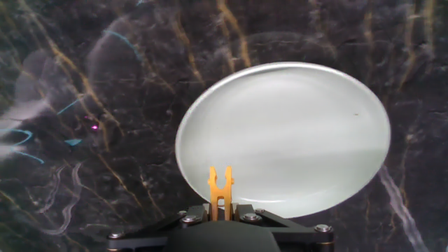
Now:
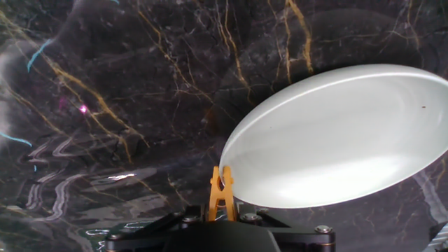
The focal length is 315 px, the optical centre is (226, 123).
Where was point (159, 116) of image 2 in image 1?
[131, 103]
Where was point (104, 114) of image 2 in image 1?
[88, 96]
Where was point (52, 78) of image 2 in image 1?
[52, 57]
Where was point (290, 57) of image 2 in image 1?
[232, 56]
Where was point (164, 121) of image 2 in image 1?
[136, 109]
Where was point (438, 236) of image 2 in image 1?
out of view
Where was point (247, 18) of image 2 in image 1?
[194, 19]
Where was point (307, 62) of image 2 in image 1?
[246, 62]
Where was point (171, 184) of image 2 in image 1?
[144, 183]
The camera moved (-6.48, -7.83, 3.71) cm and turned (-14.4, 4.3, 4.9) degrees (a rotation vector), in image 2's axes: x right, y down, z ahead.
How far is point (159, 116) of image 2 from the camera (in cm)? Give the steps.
Match in image 1: (131, 103)
Lens distortion: small
Corrected for the turn = (131, 103) rotated by (14.4, -4.3, -4.9) degrees = (94, 29)
Shift in y = 29 − 116 = -87 px
Pixels from centre = 29 − 123 = -94 px
Depth = (focal length × move down − pixels from centre × move ahead) ÷ shift = (315 × (-7.83) − (-94) × 3.71) ÷ (-87) = (-2466.45 − (-348.74)) ÷ (-87) = -2117.71 ÷ (-87) = 24.3 cm
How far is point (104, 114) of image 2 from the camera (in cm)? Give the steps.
Match in image 1: (88, 96)
Lens distortion: small
Corrected for the turn = (88, 96) rotated by (14.4, -4.3, -4.9) degrees = (45, 25)
Shift in y = 25 − 114 = -89 px
Pixels from centre = 25 − 123 = -98 px
Depth = (focal length × move down − pixels from centre × move ahead) ÷ shift = (315 × (-7.83) − (-98) × 3.71) ÷ (-89) = (-2466.45 − (-363.58)) ÷ (-89) = -2102.87 ÷ (-89) = 23.6 cm
